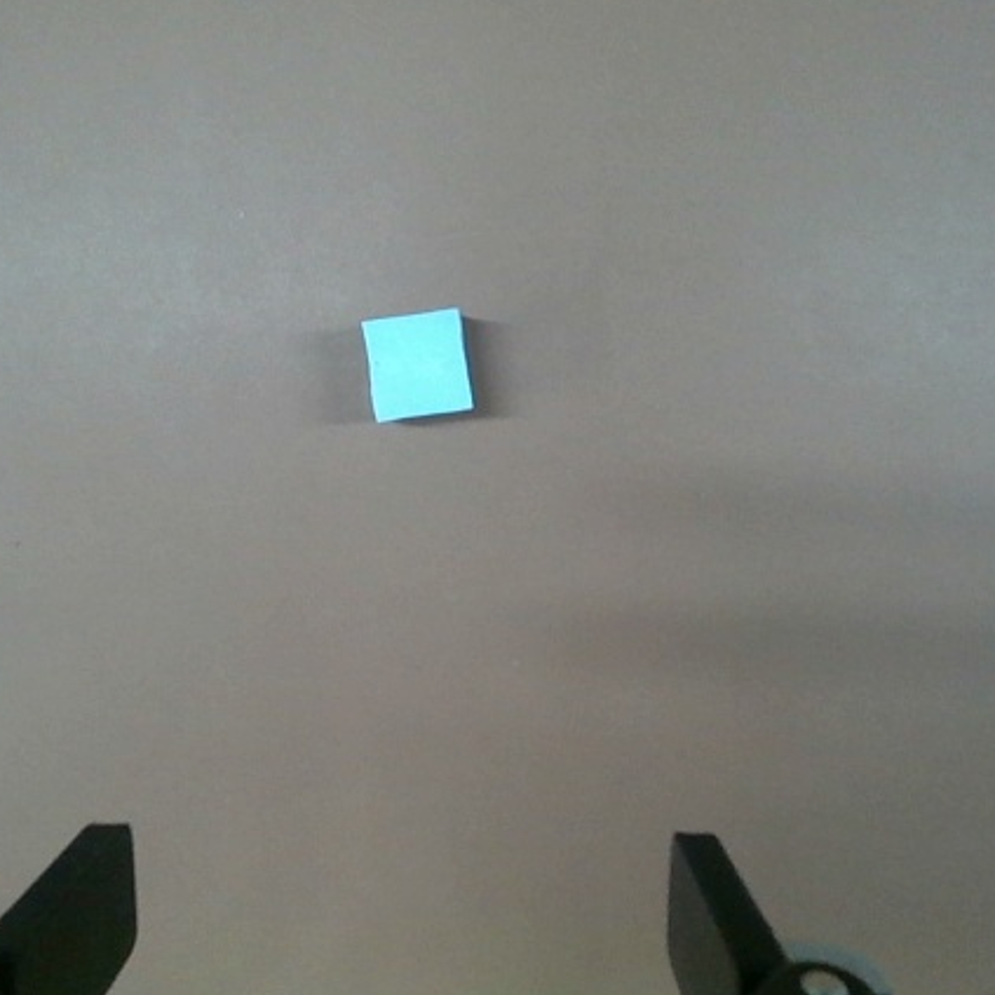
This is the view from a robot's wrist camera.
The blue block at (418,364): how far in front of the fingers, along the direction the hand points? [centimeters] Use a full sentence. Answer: The approach-axis offset between the TCP and the blue block at (418,364) is 39 centimeters.
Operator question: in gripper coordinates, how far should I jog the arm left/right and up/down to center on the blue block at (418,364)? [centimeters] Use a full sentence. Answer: In the tool frame, pointing the fingers straight at the blue block at (418,364) calls for a shift of 1 centimeter left and 13 centimeters up.
